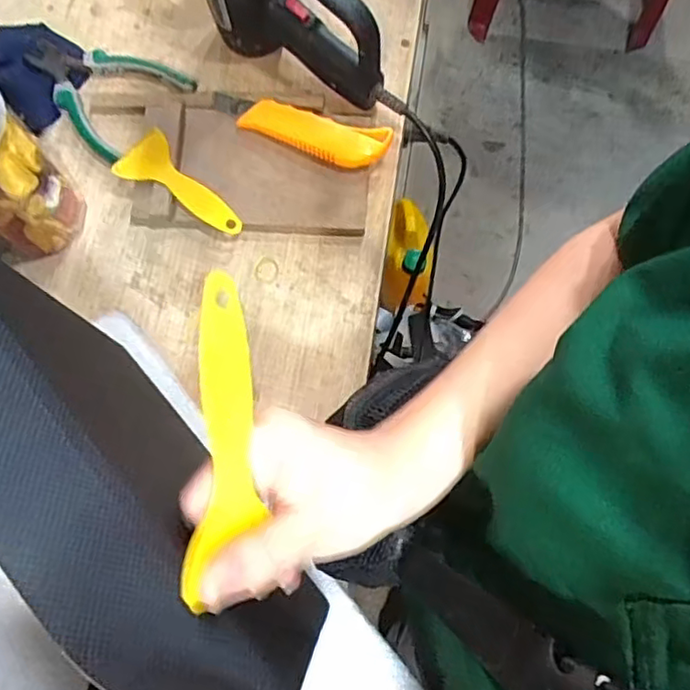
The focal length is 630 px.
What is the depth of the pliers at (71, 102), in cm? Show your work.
Opposite edges: (25, 52), (120, 158)
Physical size parallel to the image plane ≈ 13.1 cm
Apparent size = √((120 - 25)² + (158 - 52)²) = 142 px
Distance from the camera = focal length · physical size / apparent size = 630 · 13.1 / 142 = 58.1 cm
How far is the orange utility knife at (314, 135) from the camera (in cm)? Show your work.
Opposite edges: (237, 118), (385, 153)
Physical size parallel to the image plane ≈ 13.5 cm
Apparent size = √((385 - 237)² + (153 - 118)²) = 152 px
Distance from the camera = focal length · physical size / apparent size = 630 · 13.5 / 152 = 56.0 cm
